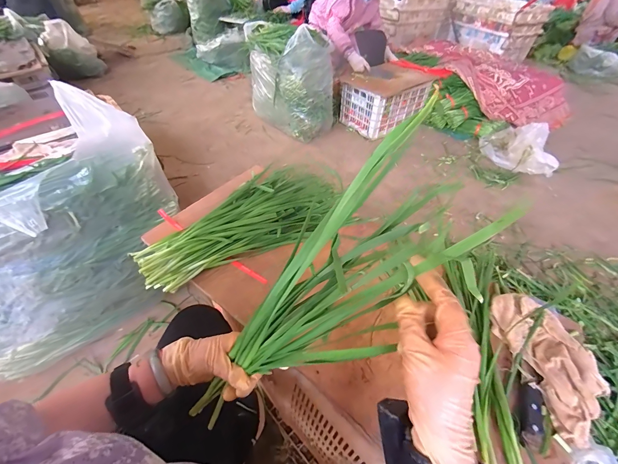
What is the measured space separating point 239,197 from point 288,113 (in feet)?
3.703

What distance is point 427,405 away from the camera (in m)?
0.233

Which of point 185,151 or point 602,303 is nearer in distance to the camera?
point 602,303

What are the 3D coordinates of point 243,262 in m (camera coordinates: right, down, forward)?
(-0.147, 0.068, 0.650)

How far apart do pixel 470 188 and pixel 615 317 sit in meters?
0.783

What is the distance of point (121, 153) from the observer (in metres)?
0.779

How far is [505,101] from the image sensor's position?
1.868 m

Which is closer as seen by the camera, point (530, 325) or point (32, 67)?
point (530, 325)

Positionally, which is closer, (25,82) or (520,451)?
(520,451)

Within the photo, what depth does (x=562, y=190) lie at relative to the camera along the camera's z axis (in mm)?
1541

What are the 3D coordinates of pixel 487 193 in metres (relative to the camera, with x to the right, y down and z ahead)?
(0.944, -0.205, 1.528)

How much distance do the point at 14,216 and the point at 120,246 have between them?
229 mm

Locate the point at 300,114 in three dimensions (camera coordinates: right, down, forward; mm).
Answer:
(-47, -672, 1649)

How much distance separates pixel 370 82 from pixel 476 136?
774mm

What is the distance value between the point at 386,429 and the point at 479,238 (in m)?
0.204

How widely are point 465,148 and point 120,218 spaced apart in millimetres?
1862

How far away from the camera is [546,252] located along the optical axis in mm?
1231

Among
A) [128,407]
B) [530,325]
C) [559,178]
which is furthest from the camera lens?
[559,178]

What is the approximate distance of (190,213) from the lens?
2.556 ft

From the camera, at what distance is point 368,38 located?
2009mm

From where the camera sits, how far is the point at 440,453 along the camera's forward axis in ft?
0.726

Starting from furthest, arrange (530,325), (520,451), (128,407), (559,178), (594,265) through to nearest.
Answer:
(559,178), (594,265), (530,325), (520,451), (128,407)

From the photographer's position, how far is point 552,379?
47.1 centimetres
